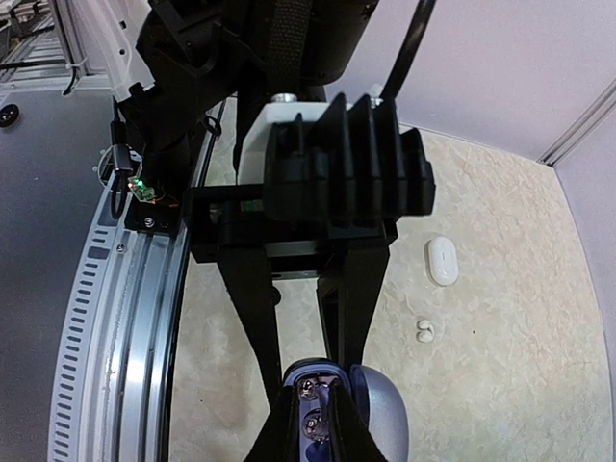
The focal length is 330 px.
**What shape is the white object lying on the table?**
A rounded oblong

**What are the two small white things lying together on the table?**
Wireless earbuds

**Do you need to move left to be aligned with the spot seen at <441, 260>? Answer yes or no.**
No.

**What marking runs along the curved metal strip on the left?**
It has a row of small dark slots along it.

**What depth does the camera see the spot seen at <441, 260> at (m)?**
Roughly 0.398 m.

